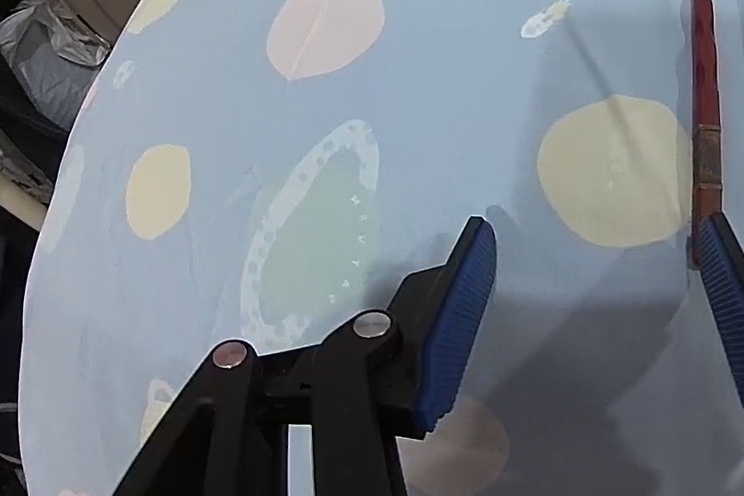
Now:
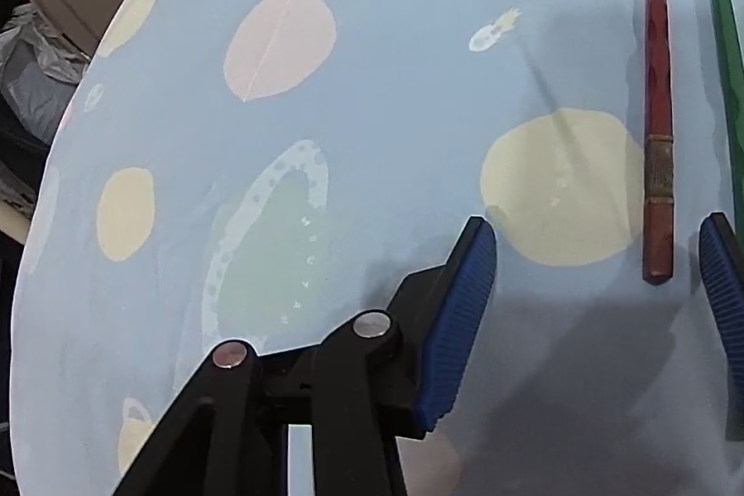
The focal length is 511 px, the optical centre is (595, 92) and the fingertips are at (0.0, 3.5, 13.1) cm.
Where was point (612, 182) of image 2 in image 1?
[663, 169]
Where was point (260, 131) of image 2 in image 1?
[305, 111]
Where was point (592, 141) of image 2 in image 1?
[644, 128]
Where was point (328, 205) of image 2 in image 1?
[378, 186]
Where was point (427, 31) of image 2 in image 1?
[475, 19]
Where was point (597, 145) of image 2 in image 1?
[648, 133]
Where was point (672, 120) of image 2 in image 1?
[719, 111]
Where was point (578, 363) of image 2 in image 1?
[611, 352]
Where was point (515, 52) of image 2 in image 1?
[566, 40]
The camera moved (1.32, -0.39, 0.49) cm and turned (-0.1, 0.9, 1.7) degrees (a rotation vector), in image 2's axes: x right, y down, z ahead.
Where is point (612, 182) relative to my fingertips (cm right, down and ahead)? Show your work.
Match in image 1: (663, 169)
Lens distortion: small
With the camera's turn undone = (663, 169) rotated by (0.1, -0.9, -1.7) degrees = (657, 166)
Parallax in x = 657 - 612 = 45 px
Pixels from centre = 657 - 595 = 62 px
Depth = (focal length × move right - pixels from centre × move ahead) / parallax = (511 × 1.32 - 62 × 0.49) / 45 = (674.52 - 30.38) / 45 = 644.14 / 45 = 14.3 cm
Right of the camera = (x - centre x) × depth / focal length = (612 - 595) × 14.3 / 511 = 0.5 cm
Down from the camera = (y - centre y) × depth / focal length = (182 - 92) × 14.3 / 511 = 2.5 cm
From the fingertips = (right, down, depth) - fingertips = (0.5, 2.5, 14.3) - (0.0, 3.5, 13.1) = (0.5, -1.0, 1.2) cm
Would closing now pinch that exact spot? maybe
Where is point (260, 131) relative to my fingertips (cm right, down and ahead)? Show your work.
Match in image 1: (305, 111)
Lens distortion: too large to triangulate
Depth ≈ 13.6 cm
Right of the camera ≈ -10.6 cm
Down from the camera ≈ 1.2 cm
From the fingertips = (right, down, depth) - fingertips = (-10.6, 1.2, 13.6) - (0.0, 3.5, 13.1) = (-10.6, -2.3, 0.5) cm
Would closing now pinch that exact spot? no
